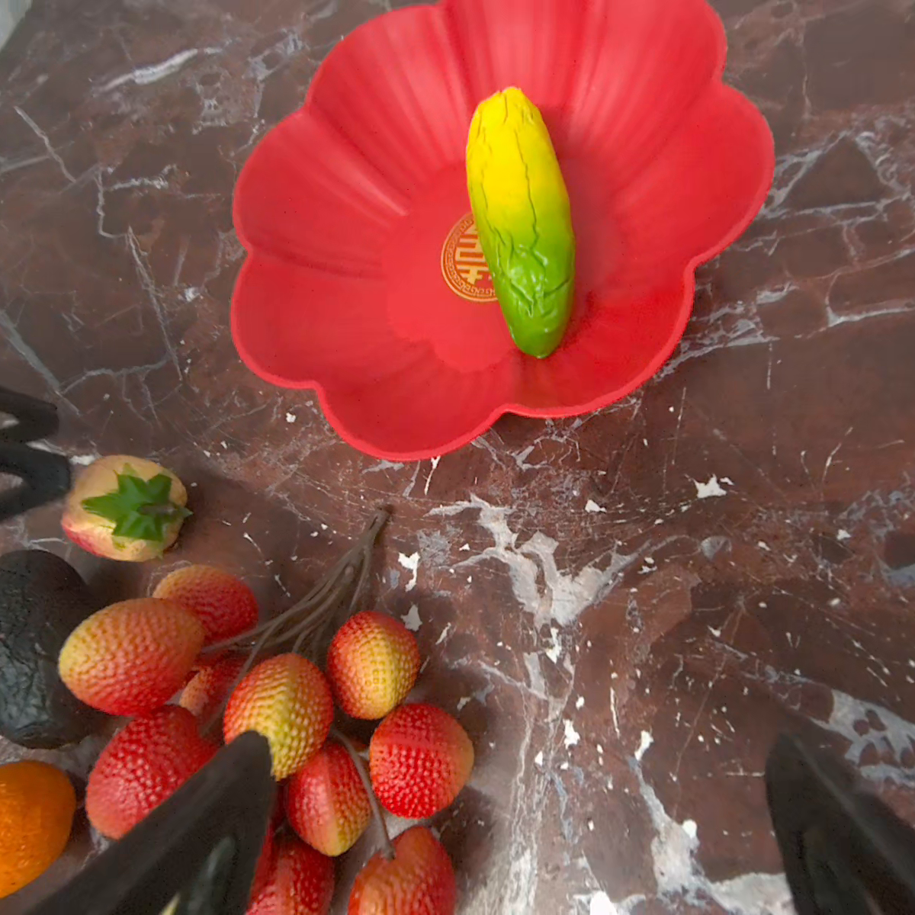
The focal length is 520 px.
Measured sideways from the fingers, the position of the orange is twenty-one centimetres to the left.
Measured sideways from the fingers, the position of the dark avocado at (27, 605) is twenty-three centimetres to the left.
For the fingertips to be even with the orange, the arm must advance seven centimetres.
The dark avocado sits twenty-four centimetres from the camera.
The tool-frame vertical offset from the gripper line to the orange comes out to thirteen centimetres down.
